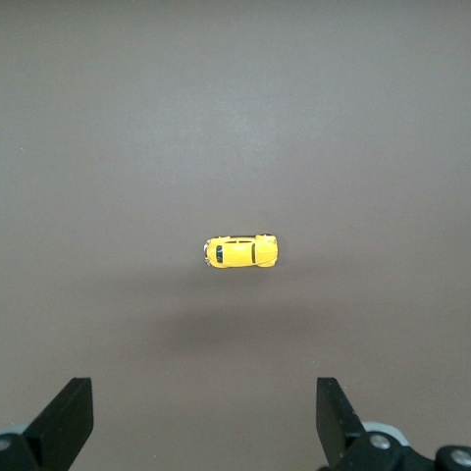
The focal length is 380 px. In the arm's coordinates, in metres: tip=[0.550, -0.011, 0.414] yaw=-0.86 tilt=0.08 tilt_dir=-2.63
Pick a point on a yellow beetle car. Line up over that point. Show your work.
Yellow beetle car: at (225, 250)
Going straight down, the gripper lands at: (227, 234)
Gap right in the image: about -0.002 m
Gap up in the image: about -0.019 m
Image right, in the arm's axes = (cos(yaw), sin(yaw)) = (cos(-0.86), sin(-0.86)) = (0.652, -0.758)
Image up, in the arm's axes = (-sin(yaw), cos(yaw)) = (0.758, 0.652)
Move = gap right * image right + gap up * image up = -0.002 * (0.652, -0.758) + (-0.019) * (0.758, 0.652) = (-0.016, -0.011) m
New position = tip + move = (0.550, -0.011) + (-0.016, -0.011) = (0.534, -0.022) m
Distance to move = sqrt((-0.016)^2 + (-0.011)^2) = 0.019 m
Already lined up (within 0.02 m)? 0.019 < 0.02, so yes
